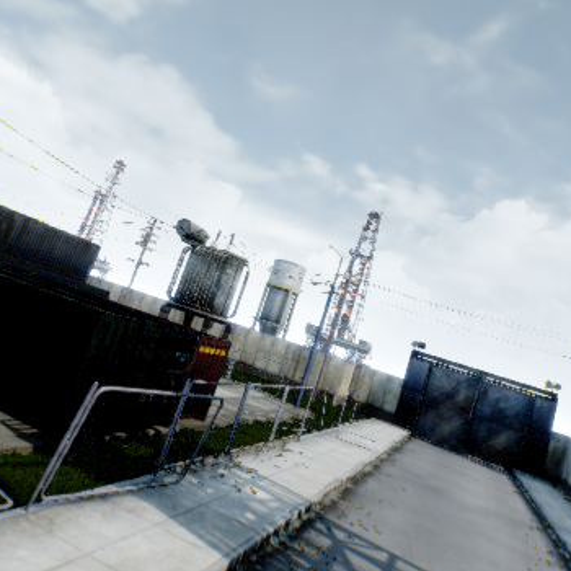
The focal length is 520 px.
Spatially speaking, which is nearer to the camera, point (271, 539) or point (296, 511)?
point (271, 539)

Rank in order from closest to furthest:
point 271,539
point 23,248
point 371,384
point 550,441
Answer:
point 271,539 → point 23,248 → point 550,441 → point 371,384

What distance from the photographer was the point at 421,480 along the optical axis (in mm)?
23706

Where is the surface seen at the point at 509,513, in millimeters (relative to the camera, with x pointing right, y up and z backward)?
(9557, -9534, -22909)

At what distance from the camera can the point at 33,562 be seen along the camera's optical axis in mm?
7414

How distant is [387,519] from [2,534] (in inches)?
434

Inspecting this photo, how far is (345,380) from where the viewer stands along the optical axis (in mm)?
42323

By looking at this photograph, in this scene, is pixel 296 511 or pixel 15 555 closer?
pixel 15 555

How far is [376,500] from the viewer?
17602mm

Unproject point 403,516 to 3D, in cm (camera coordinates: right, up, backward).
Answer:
(368, -701, -1672)

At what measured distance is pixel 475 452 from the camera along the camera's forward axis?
40601mm

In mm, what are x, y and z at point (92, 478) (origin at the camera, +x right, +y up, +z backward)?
(-3826, -3804, -10990)

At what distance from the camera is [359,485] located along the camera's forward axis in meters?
18.9

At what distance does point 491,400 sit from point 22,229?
3565cm

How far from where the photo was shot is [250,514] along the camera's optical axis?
11.8 metres

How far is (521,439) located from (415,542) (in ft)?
96.4

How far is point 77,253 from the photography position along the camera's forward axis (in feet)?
126

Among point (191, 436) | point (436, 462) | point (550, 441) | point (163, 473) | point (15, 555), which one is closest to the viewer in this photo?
point (15, 555)

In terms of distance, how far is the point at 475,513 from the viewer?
67.7 ft

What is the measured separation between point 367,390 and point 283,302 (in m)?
21.9

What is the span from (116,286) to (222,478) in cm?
3875

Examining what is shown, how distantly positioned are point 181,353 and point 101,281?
36068 mm

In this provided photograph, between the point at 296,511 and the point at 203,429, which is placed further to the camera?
the point at 203,429
